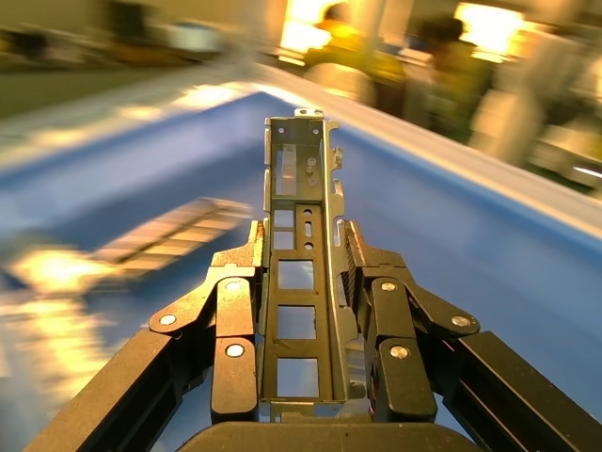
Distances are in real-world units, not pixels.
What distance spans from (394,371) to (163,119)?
0.431 meters

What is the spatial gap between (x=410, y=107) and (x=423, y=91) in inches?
4.45

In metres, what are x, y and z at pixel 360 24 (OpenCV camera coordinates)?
(0.359, -1.218, 2.507)

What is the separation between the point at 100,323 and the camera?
0.941ft

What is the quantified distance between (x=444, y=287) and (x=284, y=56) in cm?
281.6

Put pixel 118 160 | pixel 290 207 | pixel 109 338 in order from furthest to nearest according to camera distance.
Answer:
pixel 118 160, pixel 109 338, pixel 290 207

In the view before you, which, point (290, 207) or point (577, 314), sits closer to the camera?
point (290, 207)

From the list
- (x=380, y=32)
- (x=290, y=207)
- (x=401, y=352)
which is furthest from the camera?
(x=380, y=32)

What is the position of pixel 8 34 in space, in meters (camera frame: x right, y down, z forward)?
(-1.482, -0.972, 2.006)

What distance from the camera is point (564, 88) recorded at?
80.34 inches

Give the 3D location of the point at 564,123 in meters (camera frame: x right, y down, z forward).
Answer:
(1.300, -0.504, 2.073)

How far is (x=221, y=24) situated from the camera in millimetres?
2946

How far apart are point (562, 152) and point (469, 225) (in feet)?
6.898

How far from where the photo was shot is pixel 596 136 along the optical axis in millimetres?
2005

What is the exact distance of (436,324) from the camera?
0.315 ft

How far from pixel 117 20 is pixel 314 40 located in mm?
1229

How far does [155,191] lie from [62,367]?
23.9cm

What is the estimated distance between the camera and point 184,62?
2.545 metres

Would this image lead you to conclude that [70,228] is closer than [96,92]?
Yes

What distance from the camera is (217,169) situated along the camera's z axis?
19.13 inches

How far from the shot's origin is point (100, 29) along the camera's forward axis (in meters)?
2.504

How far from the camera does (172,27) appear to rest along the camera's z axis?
2.586 meters

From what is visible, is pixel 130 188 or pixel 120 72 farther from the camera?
pixel 120 72
